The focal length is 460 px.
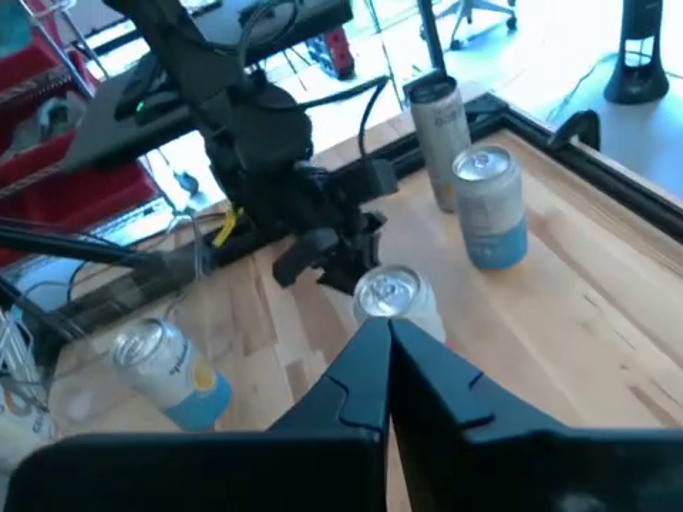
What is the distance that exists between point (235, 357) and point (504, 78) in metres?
2.47

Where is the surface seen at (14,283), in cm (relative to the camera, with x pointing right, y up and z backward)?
(-43.4, -3.7, -61.7)

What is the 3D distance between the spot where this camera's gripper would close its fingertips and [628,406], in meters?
0.34

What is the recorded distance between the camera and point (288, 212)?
0.42 metres

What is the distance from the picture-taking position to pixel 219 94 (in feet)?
1.40

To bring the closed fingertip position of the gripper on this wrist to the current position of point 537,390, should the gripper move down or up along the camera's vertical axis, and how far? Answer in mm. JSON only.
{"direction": "down", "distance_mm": 95}

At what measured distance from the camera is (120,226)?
2.36 metres

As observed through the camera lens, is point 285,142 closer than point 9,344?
Yes

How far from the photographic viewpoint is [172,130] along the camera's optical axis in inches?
40.92

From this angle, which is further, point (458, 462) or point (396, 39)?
point (396, 39)

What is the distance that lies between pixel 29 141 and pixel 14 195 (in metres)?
0.27

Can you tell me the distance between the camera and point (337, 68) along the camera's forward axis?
3054 mm

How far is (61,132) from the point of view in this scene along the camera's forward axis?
2.04 m

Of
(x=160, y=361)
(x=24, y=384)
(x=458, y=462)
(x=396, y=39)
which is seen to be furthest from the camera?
(x=396, y=39)

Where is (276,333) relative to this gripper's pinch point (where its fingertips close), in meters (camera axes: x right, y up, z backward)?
(-0.088, -0.072, -0.432)

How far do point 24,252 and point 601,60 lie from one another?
2.60m

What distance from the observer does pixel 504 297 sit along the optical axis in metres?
0.47

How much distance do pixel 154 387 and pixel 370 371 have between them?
396 millimetres

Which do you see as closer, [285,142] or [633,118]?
[285,142]

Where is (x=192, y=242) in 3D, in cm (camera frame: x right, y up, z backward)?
(-22.3, 2.0, -69.9)

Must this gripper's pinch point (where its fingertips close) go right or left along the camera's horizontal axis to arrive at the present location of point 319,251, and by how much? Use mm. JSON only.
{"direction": "left", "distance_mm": 29}

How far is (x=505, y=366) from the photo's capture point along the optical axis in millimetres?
412

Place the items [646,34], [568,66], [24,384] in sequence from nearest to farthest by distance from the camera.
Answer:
1. [24,384]
2. [646,34]
3. [568,66]

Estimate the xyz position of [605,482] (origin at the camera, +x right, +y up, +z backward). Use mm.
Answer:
(20, -17, -35)

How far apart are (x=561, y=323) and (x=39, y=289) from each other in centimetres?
66.7

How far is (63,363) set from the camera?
642mm

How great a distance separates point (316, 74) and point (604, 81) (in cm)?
181.6
